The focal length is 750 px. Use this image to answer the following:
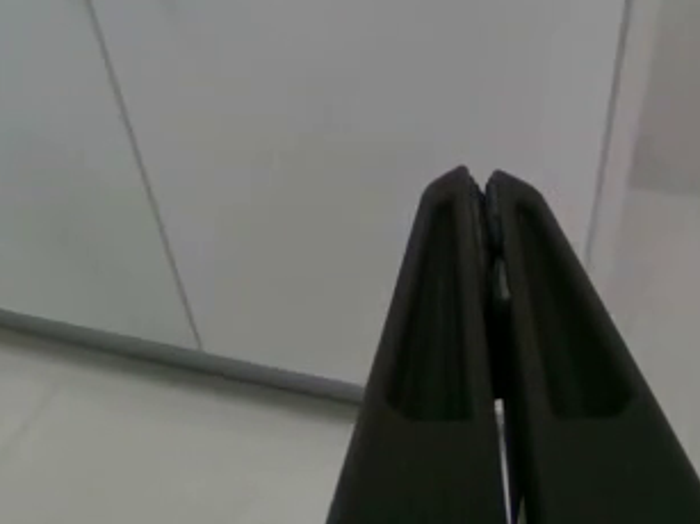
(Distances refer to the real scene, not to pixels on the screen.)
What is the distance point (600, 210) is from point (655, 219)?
58.4cm

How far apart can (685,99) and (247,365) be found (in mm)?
786

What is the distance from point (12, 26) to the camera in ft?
2.106

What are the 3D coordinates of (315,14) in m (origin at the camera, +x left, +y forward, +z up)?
(0.023, 0.500, 0.171)

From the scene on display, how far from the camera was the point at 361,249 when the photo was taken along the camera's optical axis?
651 mm

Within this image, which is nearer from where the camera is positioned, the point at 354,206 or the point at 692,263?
the point at 354,206

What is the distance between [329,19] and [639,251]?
2.308 ft

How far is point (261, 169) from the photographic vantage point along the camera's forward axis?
2.049 ft

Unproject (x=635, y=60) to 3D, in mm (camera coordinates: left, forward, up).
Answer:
(-186, 455, 132)

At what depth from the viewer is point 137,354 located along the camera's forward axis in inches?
38.19

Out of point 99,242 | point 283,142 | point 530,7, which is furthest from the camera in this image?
point 99,242

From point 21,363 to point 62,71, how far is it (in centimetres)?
47.0

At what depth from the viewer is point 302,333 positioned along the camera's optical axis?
0.768 meters

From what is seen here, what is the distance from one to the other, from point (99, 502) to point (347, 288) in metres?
0.388

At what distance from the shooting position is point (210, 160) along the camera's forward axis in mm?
645

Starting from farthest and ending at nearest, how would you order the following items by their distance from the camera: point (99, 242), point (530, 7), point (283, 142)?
1. point (99, 242)
2. point (283, 142)
3. point (530, 7)

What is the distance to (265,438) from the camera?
878 millimetres

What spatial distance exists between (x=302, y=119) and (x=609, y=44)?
0.786ft

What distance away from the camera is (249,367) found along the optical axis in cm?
90.8

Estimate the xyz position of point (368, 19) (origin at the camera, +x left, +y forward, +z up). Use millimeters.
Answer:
(-13, 491, 165)

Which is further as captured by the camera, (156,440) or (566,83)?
(156,440)

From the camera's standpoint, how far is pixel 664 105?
3.680ft

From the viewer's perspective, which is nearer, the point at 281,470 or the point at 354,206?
the point at 354,206
